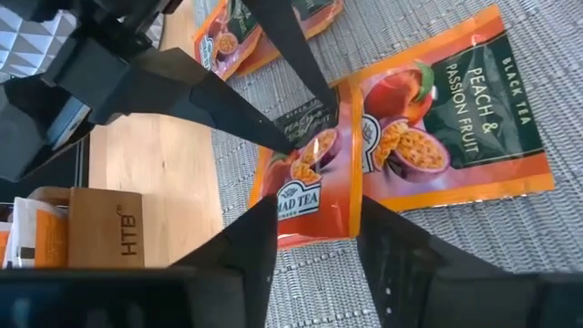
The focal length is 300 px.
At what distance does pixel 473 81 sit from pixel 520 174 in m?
0.036

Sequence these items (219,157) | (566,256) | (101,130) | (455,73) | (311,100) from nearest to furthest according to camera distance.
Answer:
1. (566,256)
2. (455,73)
3. (311,100)
4. (219,157)
5. (101,130)

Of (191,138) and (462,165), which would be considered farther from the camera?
(191,138)

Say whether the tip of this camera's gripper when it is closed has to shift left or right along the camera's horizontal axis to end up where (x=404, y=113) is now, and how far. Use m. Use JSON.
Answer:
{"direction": "right", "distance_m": 0.034}

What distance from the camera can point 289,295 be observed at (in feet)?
0.452

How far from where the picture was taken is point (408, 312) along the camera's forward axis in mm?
67

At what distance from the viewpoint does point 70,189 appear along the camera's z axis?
8.00 inches

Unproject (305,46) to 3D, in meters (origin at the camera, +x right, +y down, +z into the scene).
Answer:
(0.005, -0.044, 0.111)

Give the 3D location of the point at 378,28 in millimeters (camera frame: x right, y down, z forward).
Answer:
(40, -61, 133)

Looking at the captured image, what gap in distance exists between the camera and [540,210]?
89mm

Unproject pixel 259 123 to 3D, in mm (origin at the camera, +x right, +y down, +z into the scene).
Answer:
(-13, -17, 122)

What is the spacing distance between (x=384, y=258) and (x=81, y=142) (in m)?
0.393

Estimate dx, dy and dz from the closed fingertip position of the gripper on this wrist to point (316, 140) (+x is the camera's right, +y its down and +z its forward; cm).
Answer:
(0.0, -2.8, 1.8)

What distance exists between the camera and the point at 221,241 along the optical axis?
0.229 feet

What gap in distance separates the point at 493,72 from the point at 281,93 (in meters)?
0.097

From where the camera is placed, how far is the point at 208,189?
0.188m

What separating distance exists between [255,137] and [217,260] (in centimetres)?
7.1

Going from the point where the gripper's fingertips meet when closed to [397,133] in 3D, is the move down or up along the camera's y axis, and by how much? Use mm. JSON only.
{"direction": "up", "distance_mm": 30}

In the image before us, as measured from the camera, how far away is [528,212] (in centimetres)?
9.1

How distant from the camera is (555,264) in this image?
8.5 cm

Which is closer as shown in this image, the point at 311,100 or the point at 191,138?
the point at 311,100

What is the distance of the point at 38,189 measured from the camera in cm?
19.6

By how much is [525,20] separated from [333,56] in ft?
0.245

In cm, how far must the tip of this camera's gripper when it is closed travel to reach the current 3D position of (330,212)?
0.6

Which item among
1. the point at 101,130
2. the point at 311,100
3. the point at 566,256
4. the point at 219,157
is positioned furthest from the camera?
the point at 101,130

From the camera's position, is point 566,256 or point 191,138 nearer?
point 566,256

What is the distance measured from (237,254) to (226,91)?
0.238ft
